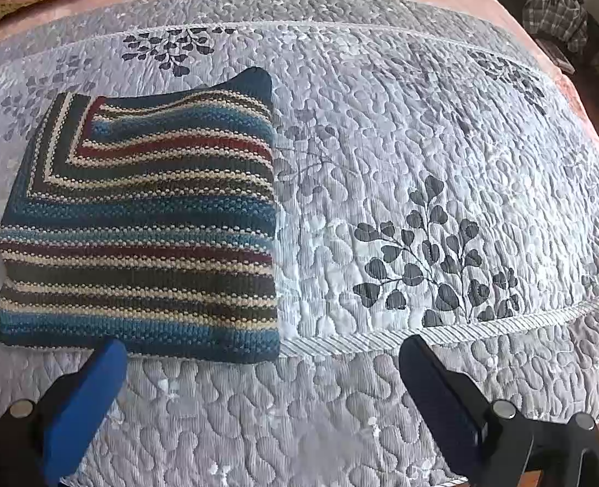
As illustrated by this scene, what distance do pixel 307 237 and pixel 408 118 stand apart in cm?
20.8

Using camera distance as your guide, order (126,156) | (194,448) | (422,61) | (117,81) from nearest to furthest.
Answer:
(194,448) < (126,156) < (117,81) < (422,61)

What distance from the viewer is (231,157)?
0.836 ft

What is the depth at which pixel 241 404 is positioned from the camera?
23.4 centimetres

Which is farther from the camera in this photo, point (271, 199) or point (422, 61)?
point (422, 61)

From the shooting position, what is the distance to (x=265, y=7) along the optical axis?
0.46 m

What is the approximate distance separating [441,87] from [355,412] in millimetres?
416

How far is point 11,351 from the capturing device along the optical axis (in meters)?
0.22

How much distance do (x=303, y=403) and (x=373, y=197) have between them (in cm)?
19.5

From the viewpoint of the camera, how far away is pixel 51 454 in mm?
49

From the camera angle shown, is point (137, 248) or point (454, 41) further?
point (454, 41)

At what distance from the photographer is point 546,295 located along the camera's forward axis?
294 millimetres

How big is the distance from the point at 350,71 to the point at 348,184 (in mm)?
189

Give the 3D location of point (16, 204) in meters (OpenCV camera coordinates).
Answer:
(-0.240, -0.035, 0.210)

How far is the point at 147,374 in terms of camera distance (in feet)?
0.77

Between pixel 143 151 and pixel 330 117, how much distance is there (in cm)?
20.5

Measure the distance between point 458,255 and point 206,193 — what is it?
23.7cm

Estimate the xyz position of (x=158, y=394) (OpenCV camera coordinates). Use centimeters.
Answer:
(-10.9, 12.1, 23.0)

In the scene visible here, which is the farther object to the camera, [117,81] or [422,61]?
[422,61]

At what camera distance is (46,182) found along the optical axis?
0.23 meters

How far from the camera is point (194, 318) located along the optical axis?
0.732ft

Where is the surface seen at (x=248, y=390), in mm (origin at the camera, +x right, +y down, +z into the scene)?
(-38, 113, 239)

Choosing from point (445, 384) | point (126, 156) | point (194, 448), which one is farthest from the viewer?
point (126, 156)
